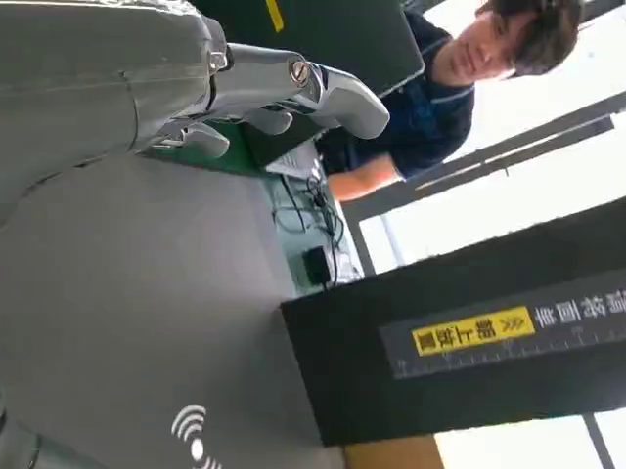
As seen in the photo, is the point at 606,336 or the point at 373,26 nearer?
the point at 606,336

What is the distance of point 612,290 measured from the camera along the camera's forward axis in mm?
327

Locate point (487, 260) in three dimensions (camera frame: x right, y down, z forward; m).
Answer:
(0.147, 0.022, 0.366)

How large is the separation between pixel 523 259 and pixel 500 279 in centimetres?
2.5

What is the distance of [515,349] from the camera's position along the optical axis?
0.35m

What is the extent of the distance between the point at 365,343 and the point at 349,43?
328 mm

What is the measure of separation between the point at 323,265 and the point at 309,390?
0.22 m

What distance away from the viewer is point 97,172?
275mm

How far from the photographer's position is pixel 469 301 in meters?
0.37

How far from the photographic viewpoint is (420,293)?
0.39 meters

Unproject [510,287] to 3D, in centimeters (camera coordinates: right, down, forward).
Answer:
(16.2, 4.4, 35.7)

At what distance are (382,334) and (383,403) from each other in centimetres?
6.4

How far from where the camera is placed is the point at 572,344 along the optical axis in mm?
336

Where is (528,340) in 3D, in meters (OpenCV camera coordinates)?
(0.173, 0.086, 0.349)

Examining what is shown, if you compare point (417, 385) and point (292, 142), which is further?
point (292, 142)

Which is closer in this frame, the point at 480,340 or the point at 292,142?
the point at 480,340

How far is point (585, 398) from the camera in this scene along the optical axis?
331 millimetres

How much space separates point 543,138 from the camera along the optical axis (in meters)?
2.50

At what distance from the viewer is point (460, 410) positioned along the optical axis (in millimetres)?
369

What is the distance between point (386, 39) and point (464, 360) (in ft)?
1.08

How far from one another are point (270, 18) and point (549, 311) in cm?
45.8
